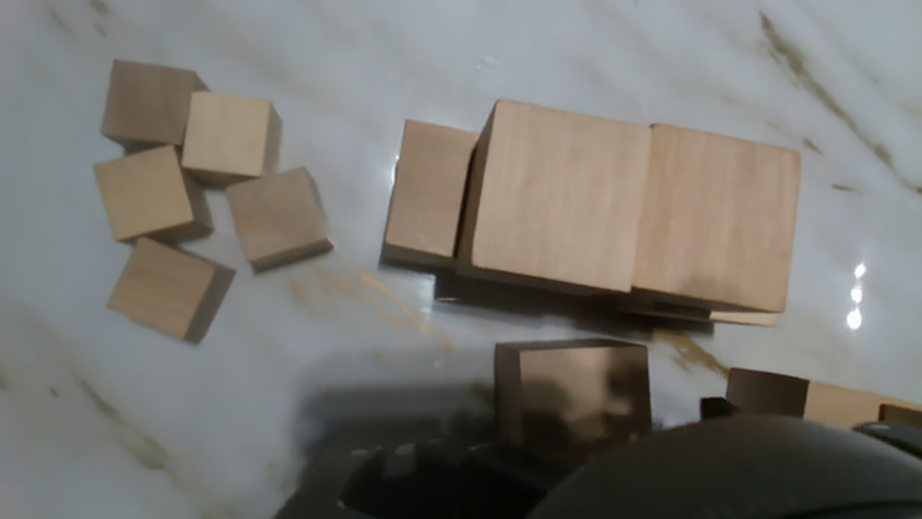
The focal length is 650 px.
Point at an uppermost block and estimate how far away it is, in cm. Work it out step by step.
Location: (151, 88)
Edge pixels: (107, 100), (187, 114)
Apparent size = √((187 - 107)² + (114 - 100)²) = 81 px
Real size ≈ 2.9 cm
Depth = focal length · real size / apparent size = 650 · 2.9 / 81 = 23.3 cm
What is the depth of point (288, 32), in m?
0.28
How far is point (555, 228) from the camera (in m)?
0.19
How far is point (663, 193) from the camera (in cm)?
19.4
